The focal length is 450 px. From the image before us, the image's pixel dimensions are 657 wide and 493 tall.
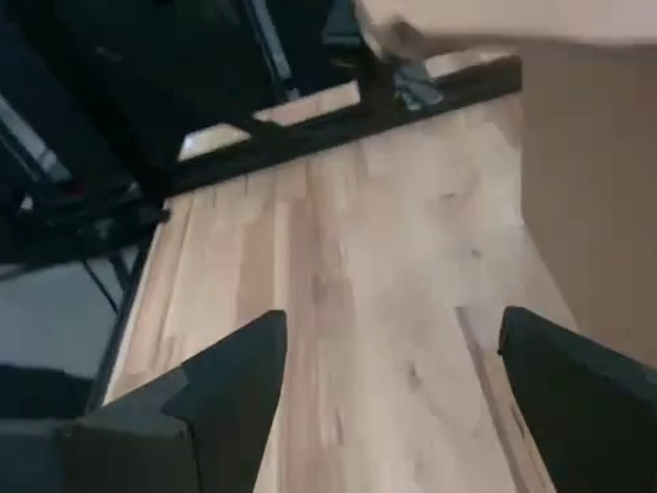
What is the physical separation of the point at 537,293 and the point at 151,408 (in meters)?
0.383

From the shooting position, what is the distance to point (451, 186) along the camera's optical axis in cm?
51.6

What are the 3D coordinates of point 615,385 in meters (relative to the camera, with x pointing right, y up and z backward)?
(0.044, -0.021, -0.065)

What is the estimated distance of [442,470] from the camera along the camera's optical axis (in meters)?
0.305

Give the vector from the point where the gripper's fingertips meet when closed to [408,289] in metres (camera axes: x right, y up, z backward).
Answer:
(0.063, -0.023, -0.323)

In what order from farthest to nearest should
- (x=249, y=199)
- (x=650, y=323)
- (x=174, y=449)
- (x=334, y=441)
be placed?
(x=249, y=199) → (x=334, y=441) → (x=650, y=323) → (x=174, y=449)

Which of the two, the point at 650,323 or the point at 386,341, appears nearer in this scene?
the point at 650,323

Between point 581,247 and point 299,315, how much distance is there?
264 mm

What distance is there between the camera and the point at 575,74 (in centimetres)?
26.4

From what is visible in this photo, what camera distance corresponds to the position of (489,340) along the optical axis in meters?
0.364

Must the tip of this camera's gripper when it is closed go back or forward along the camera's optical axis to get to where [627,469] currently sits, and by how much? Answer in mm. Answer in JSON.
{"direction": "back", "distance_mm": 46}

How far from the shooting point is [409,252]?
0.464 m

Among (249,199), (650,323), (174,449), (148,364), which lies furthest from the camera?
(249,199)

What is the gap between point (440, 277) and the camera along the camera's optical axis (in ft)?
1.404

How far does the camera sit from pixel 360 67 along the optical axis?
1.887ft

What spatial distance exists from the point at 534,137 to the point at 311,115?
0.412 m

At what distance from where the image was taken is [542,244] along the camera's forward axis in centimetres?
39.6

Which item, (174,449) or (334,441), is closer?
(174,449)

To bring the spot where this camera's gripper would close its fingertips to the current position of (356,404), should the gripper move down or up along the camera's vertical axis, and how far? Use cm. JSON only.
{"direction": "down", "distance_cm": 11.1}

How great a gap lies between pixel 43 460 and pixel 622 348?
0.340 m

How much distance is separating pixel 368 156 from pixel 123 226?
38.3 centimetres

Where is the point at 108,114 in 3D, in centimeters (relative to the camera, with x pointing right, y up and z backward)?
(-30.1, 18.2, -62.0)

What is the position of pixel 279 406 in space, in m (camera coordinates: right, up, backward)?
(-0.042, -0.138, -0.384)

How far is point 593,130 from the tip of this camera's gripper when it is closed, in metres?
0.225

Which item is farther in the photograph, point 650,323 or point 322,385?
point 322,385

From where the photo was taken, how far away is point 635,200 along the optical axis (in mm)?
229

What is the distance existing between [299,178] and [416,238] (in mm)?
225
